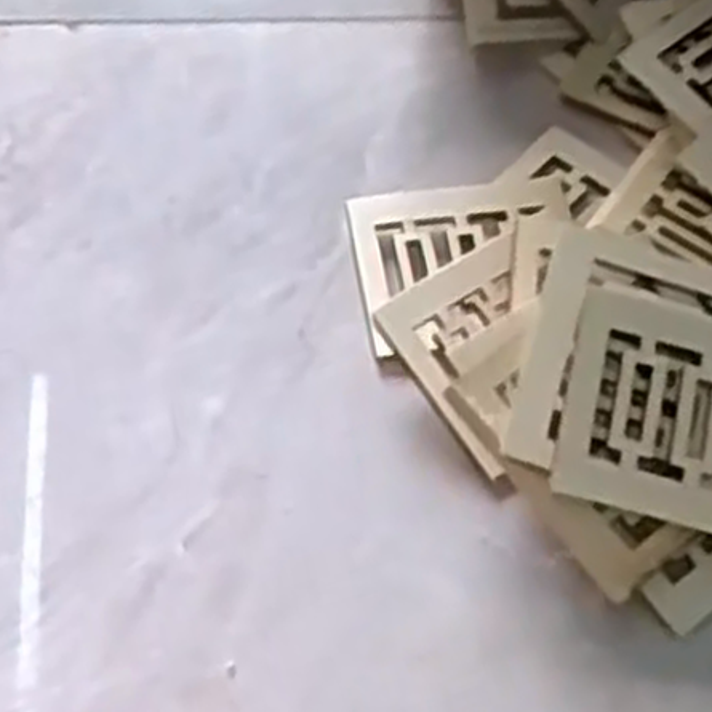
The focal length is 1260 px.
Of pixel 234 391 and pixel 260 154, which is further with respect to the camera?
pixel 260 154

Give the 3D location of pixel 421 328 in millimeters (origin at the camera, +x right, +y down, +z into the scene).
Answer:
(22, -9, 427)

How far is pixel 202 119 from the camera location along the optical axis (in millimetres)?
493

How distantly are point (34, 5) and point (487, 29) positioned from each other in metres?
0.189

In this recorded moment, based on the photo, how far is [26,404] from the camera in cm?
41.7

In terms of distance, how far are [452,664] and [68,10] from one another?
1.031 feet

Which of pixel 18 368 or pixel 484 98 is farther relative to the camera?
pixel 484 98

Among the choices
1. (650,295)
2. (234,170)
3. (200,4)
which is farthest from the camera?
(200,4)

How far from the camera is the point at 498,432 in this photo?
1.280 ft

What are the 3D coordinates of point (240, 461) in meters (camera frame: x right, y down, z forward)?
(-0.038, 0.034, 0.412)

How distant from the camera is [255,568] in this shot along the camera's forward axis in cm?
39.3

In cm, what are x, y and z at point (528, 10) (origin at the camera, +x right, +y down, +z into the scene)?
(6.9, -13.9, 50.9)

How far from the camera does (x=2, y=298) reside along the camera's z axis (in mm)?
446

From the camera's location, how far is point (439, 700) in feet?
1.223

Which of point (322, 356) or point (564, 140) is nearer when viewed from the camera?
point (322, 356)

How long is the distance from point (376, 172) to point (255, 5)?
0.104 meters

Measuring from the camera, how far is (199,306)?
0.447 metres

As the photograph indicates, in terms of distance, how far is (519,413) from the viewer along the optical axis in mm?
389

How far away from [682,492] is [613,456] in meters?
0.022

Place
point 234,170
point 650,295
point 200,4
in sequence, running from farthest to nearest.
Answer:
point 200,4
point 234,170
point 650,295

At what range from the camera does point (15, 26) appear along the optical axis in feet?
1.681

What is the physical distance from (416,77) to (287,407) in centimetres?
16.1

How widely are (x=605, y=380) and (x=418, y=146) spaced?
14.0cm
